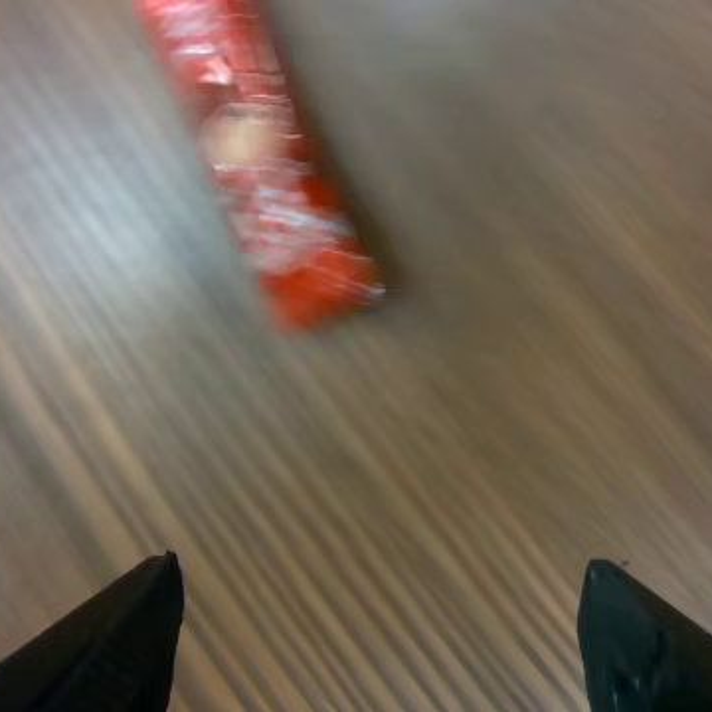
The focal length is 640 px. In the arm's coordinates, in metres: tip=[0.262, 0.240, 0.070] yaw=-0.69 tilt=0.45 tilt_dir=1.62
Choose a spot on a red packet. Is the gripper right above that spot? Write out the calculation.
Red packet: pixel (212, 32)
Going straight down, the gripper lands at: (475, 453)
Gap right in the image: about -0.072 m
Gap up in the image: about 0.113 m
Image right, in the arm's axes = (cos(yaw), sin(yaw)) = (cos(-0.69), sin(-0.69)) = (0.771, -0.637)
Image up, in the arm's axes = (-sin(yaw), cos(yaw)) = (0.637, 0.771)
Move = gap right * image right + gap up * image up = -0.072 * (0.771, -0.637) + 0.113 * (0.637, 0.771) = (0.016, 0.133) m
Goal = tip + move = (0.262, 0.240) + (0.016, 0.133) = (0.278, 0.373) m
Length of the move = sqrt(0.016^2 + 0.133^2) = 0.134 m
Lined up (within 0.02 m)? 0.134 >= 0.02, so no
